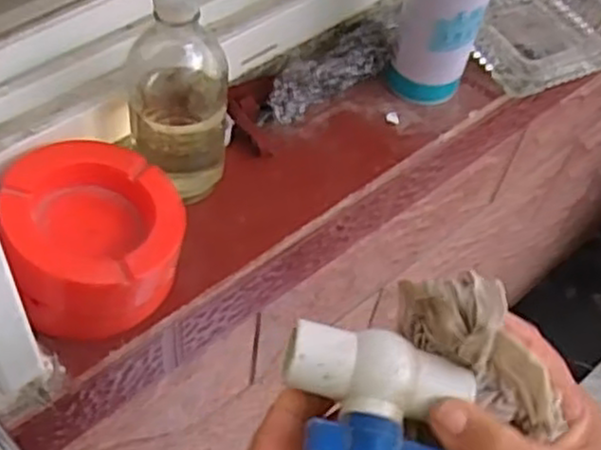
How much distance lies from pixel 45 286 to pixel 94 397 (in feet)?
0.315

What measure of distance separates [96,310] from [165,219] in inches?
2.97

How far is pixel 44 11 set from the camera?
1.775 ft

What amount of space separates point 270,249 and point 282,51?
0.194 meters

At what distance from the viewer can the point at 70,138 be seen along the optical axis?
0.526 metres

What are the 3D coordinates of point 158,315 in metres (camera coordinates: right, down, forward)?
(-0.098, 0.063, 0.507)

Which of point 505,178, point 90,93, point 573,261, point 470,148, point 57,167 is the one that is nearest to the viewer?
point 57,167

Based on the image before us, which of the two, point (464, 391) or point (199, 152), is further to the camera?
point (199, 152)

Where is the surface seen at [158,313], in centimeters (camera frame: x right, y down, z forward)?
(-9.8, 6.1, 50.7)

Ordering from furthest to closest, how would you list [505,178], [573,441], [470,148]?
[505,178]
[470,148]
[573,441]

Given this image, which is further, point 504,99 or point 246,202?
point 504,99

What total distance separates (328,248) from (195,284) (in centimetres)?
15.2

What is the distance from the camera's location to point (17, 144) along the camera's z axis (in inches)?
19.59

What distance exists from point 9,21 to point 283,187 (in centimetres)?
23.6

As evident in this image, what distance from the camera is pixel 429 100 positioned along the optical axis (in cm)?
67.7

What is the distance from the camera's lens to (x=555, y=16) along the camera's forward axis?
770 millimetres

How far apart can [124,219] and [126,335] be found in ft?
0.261

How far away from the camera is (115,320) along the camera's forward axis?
0.488 m

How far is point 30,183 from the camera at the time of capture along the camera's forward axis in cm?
48.0

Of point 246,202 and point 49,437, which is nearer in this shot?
point 49,437

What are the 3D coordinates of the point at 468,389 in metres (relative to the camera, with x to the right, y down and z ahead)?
(0.065, 0.065, 0.296)

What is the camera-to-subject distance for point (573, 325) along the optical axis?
5.694 ft

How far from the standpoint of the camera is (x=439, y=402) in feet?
0.955
